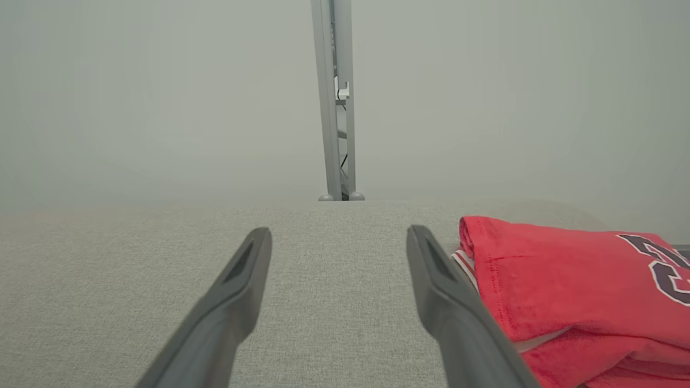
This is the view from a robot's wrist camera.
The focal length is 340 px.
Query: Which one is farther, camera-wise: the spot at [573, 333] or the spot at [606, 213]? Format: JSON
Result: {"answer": "spot at [606, 213]"}
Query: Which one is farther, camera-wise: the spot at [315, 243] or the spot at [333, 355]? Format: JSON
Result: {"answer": "spot at [315, 243]"}
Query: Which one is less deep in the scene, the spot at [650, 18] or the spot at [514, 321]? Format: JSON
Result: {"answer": "spot at [514, 321]"}
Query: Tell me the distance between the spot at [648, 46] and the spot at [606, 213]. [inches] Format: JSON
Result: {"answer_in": 15.1}
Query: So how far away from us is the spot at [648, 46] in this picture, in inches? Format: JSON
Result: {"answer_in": 26.6}
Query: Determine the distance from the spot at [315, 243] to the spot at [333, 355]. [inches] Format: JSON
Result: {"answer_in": 6.4}
